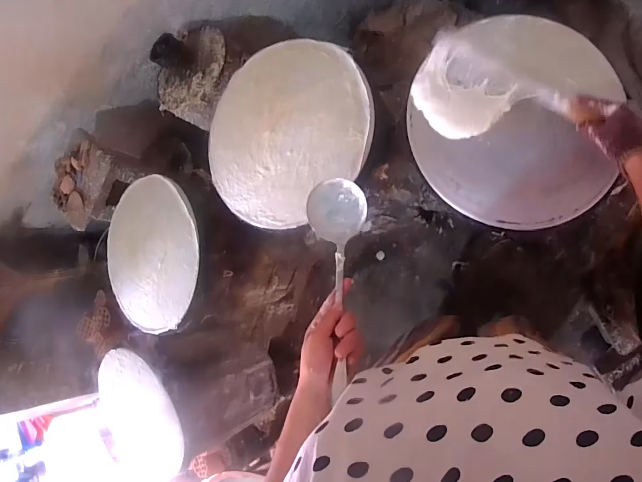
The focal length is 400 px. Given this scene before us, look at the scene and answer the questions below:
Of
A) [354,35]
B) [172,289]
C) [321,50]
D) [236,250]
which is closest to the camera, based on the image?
[321,50]

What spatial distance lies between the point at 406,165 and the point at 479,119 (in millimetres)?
328

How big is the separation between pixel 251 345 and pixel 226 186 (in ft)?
2.17

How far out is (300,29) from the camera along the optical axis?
4.044 feet

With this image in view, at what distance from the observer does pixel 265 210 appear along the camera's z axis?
2.519 feet

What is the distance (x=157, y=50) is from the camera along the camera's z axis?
3.036 feet

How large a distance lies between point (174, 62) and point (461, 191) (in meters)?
0.83

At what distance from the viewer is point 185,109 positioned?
102.5 cm

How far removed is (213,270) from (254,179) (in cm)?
25.5

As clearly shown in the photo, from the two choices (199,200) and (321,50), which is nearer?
(321,50)

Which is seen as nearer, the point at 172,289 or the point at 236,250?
the point at 172,289

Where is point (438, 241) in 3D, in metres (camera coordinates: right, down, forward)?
(0.423, 0.002, 1.409)

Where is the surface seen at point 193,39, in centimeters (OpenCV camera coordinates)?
(-38.5, -56.0, 100.8)

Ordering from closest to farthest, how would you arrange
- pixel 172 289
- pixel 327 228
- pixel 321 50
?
pixel 327 228 → pixel 321 50 → pixel 172 289

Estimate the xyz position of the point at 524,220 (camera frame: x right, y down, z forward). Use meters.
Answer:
(0.314, -0.031, 0.568)

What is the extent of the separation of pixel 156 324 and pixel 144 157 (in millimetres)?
744

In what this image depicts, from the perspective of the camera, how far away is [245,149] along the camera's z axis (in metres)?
0.78

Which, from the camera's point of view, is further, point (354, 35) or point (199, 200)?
point (354, 35)

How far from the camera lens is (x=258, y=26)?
1.16 metres

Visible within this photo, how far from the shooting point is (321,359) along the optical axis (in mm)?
463

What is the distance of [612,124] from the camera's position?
415 millimetres

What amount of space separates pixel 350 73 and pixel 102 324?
4.615 ft

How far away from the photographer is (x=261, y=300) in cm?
116.8
